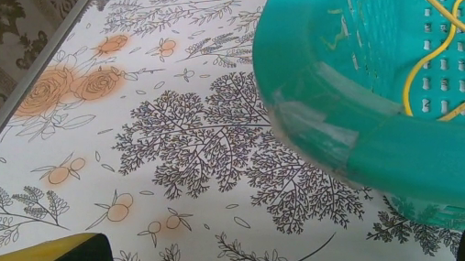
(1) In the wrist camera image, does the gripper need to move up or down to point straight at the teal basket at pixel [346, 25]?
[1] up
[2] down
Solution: [1] up
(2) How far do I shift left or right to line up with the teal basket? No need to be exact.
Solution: Right 2 cm
